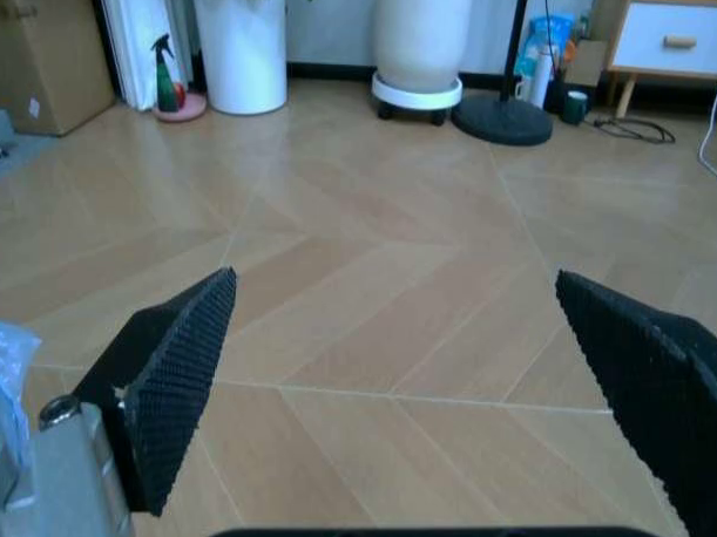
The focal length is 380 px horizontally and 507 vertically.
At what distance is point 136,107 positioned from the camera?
5.328ft

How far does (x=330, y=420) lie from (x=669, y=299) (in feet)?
2.81

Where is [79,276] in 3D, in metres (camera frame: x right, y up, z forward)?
(-0.660, -0.013, 0.886)

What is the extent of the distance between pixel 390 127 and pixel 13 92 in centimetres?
139.5

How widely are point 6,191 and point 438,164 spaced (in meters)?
1.38

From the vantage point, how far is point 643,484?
605mm

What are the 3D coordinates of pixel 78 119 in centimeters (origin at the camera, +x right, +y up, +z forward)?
(-110.7, 44.3, 148.2)

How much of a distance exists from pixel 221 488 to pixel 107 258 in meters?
0.62

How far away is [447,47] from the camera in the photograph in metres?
1.50

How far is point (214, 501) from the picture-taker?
55.9 centimetres

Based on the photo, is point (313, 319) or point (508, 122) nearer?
point (313, 319)

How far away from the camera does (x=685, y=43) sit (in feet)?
5.29

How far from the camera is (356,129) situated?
1.58 m

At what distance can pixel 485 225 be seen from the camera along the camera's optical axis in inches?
43.77

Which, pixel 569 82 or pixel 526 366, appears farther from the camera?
pixel 569 82

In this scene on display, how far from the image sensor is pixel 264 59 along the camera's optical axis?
1.58 meters

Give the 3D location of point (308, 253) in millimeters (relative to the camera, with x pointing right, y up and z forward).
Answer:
(-130, 29, 980)

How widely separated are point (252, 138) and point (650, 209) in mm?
1395

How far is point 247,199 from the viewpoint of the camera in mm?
1155

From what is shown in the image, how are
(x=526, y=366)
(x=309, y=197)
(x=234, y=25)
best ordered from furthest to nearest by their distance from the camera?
1. (x=234, y=25)
2. (x=309, y=197)
3. (x=526, y=366)

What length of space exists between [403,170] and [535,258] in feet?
1.67

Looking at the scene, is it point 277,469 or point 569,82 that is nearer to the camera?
point 277,469

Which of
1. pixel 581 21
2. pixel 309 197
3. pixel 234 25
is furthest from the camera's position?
pixel 581 21
